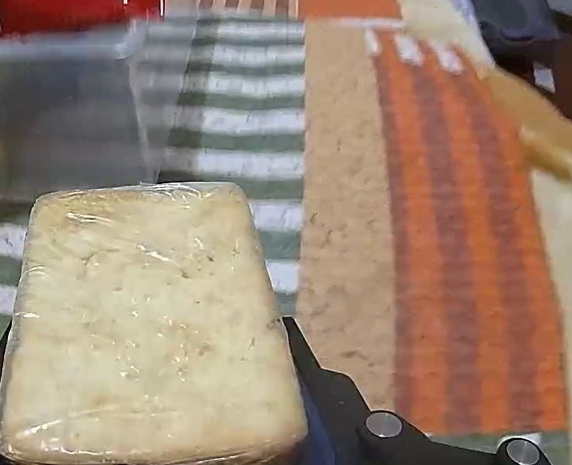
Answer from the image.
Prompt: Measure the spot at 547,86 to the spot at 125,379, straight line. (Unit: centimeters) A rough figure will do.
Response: around 158 centimeters

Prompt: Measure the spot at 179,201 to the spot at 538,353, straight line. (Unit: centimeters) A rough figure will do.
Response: around 13 centimeters

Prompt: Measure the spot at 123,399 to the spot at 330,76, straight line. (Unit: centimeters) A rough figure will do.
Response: around 18 centimeters

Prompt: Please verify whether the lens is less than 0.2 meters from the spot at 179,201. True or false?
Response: true

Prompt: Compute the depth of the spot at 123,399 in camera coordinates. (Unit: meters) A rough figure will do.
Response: around 0.08 meters

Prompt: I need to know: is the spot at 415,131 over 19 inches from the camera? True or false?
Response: false

